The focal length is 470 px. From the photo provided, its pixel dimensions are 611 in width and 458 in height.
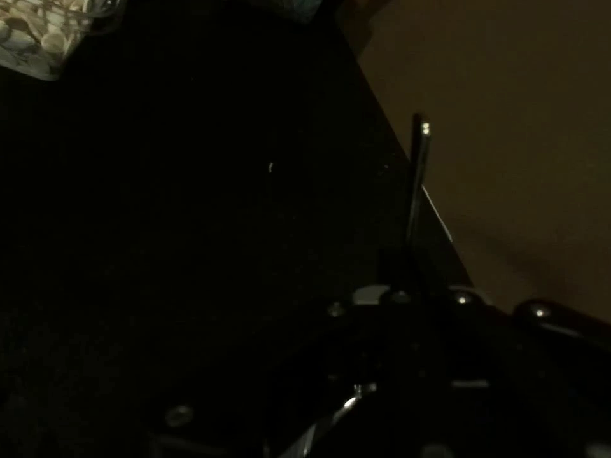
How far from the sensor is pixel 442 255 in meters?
0.475

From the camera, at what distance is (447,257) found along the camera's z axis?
0.477m

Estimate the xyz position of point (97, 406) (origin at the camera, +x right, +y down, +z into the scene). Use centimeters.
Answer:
(-9.9, 8.4, 22.3)

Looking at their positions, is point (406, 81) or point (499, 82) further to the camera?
point (406, 81)

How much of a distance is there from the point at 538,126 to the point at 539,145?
1.8cm

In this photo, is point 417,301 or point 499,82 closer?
point 417,301

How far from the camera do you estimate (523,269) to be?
44.2cm

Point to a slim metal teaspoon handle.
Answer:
(419, 146)

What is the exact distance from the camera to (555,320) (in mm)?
115

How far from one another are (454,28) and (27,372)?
491 mm

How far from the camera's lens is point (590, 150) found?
1.312 feet

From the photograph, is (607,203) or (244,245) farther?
(607,203)

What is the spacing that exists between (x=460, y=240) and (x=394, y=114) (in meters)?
0.172

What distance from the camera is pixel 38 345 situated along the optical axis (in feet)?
0.732

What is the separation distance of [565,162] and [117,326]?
388 mm

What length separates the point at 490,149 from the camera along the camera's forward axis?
46.7 cm

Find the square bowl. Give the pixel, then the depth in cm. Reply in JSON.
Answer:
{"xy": [54, 72], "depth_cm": 30.4}

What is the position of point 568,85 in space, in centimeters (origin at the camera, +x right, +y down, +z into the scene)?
(23.5, -12.8, 41.2)

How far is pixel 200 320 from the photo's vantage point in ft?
0.915
